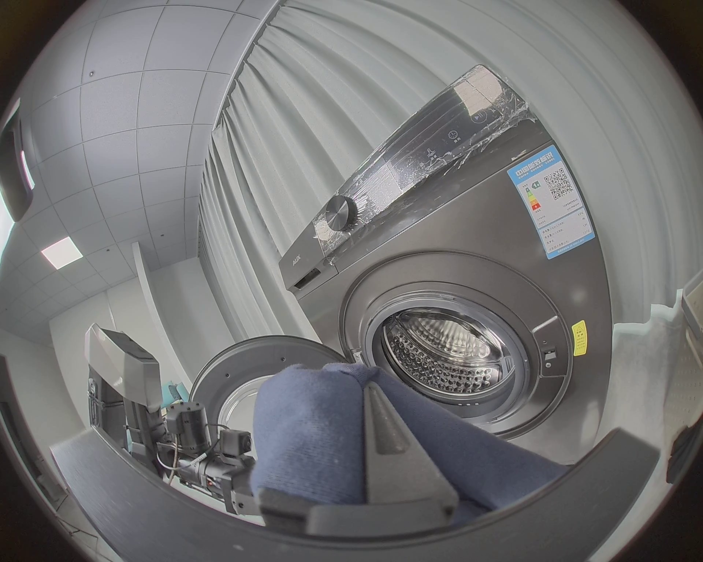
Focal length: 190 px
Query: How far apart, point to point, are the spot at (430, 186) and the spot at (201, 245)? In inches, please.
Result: Approx. 166 in
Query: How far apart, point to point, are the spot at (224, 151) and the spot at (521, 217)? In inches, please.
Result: Approx. 88 in
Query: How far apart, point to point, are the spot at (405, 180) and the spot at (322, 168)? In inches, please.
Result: Approx. 35 in
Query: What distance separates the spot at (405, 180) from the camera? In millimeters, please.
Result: Approx. 223 mm
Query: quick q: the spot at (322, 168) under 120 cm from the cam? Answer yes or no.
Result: Yes
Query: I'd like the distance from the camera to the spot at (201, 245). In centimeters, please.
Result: Approx. 306 cm
